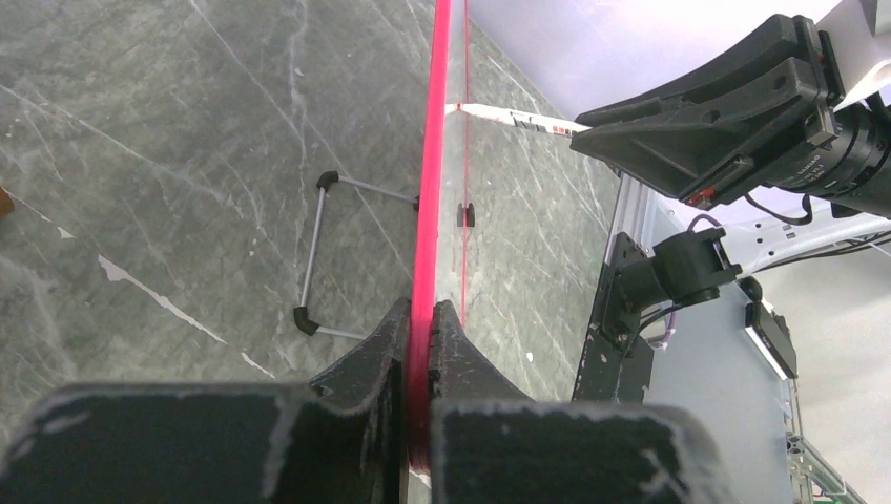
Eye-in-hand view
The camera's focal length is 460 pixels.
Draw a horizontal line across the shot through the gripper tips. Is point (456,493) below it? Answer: yes
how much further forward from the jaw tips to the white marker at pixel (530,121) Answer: about 171 millimeters
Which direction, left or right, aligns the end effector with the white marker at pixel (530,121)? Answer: right
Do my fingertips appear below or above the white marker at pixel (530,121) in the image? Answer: below
